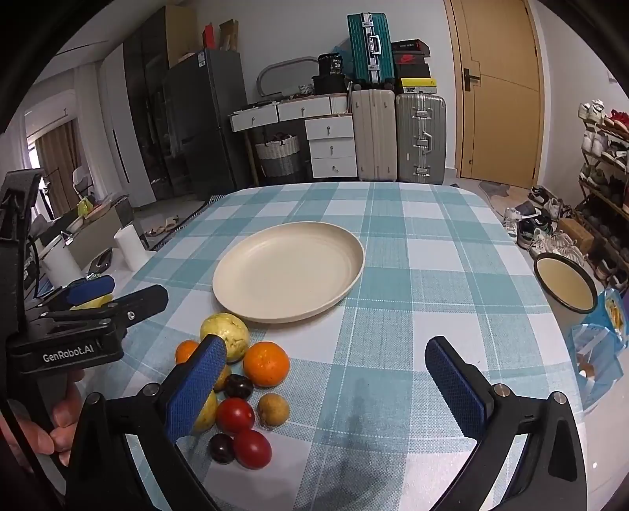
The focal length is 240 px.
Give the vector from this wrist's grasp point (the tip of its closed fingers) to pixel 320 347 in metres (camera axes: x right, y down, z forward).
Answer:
(-0.006, 0.035, 0.093)

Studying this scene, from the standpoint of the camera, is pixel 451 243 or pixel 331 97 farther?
pixel 331 97

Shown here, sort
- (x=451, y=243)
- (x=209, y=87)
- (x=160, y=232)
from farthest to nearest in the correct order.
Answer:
(x=160, y=232), (x=209, y=87), (x=451, y=243)

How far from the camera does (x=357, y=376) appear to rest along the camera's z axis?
19.4cm

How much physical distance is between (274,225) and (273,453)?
369 mm

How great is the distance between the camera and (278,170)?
1827 millimetres

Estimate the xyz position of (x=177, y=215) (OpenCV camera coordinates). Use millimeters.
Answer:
(-1427, -544, 1963)

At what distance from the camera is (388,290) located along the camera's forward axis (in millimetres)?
272

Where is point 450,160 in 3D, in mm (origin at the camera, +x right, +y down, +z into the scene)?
(1166, -1040, 1881)

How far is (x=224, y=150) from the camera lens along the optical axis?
69.29 inches

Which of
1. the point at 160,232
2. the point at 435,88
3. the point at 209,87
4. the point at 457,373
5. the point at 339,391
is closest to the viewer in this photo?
the point at 457,373

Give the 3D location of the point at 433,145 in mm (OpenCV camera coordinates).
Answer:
(744, -877, 1398)

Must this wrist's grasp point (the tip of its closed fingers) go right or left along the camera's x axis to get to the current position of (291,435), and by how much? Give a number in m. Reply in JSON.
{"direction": "left", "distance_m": 0.028}

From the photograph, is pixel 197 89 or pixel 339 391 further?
pixel 197 89

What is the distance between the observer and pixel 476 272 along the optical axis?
278 mm

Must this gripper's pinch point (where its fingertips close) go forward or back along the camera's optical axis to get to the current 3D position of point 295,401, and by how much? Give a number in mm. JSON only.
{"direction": "forward", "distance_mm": 51}

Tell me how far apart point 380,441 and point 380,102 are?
1.75 meters

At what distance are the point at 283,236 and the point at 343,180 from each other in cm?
161.2

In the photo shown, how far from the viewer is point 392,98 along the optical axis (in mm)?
1272

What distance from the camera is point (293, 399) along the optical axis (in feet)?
0.59

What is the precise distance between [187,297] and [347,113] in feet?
5.44

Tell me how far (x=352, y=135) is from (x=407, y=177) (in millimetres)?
509

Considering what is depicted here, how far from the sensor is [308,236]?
36.3 centimetres

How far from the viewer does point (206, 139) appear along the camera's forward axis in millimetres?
1715

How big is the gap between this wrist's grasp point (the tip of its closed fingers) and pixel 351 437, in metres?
0.09

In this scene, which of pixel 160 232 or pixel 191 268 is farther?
pixel 160 232

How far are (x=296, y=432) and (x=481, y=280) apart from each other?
0.27 metres
